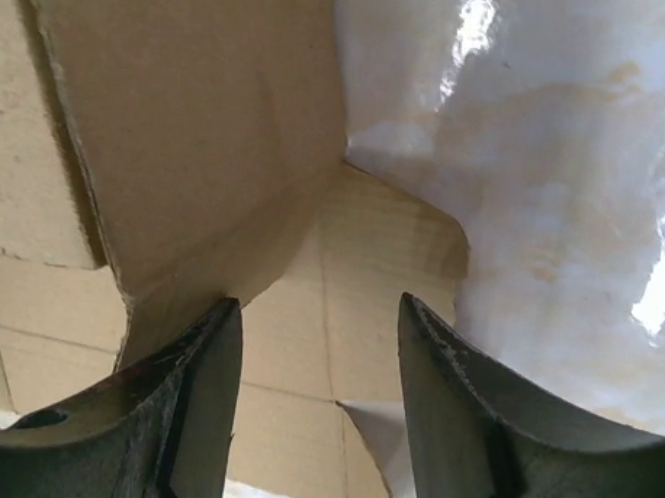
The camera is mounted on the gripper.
My fingers vs the cardboard at 108,118: how far apart, left to right? Give it in millimetres. Number only. Count right as positive.
Answer:
-31
Estimate how far from the lens the cardboard at 108,118 is. Give it in millimetres. Number only.
Answer:
86
